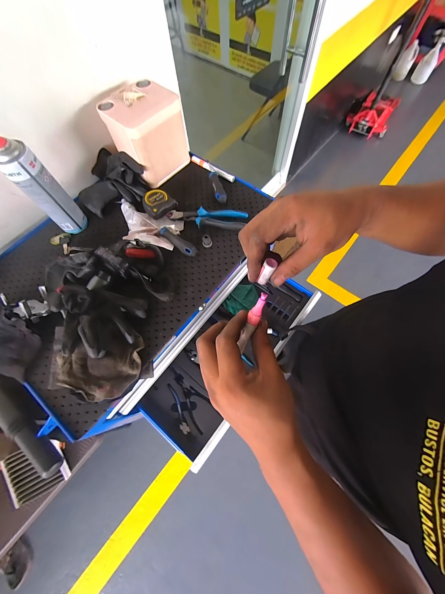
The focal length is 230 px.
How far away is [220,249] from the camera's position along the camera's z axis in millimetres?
531

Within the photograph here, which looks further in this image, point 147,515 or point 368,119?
point 368,119

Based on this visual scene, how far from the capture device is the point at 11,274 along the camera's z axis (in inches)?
20.90

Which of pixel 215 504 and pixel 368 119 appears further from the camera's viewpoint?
pixel 368 119

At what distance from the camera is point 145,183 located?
622mm

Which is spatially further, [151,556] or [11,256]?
[151,556]

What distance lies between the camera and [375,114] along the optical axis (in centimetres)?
174.0

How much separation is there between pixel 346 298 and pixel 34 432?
5.167ft

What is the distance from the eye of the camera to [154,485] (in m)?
1.09

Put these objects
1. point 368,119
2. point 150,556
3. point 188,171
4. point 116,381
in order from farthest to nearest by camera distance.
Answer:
point 368,119
point 150,556
point 188,171
point 116,381

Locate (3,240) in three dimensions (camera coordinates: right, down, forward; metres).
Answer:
(-0.535, -0.138, 0.550)

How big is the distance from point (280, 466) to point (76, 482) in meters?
1.44

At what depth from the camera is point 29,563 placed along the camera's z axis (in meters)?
0.97

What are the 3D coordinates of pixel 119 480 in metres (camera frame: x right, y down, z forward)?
(-0.531, 0.942, 1.159)

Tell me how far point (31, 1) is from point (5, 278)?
742 millimetres

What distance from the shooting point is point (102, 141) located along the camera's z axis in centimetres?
59.1

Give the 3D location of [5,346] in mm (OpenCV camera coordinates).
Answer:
(-425, 98, 442)

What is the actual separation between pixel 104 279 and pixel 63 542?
137.3 cm

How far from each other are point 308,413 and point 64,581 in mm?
1422

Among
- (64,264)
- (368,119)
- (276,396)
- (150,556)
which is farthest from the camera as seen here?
(368,119)

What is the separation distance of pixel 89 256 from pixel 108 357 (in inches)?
8.42

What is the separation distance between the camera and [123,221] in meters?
0.58

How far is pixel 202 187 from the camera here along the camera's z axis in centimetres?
62.1
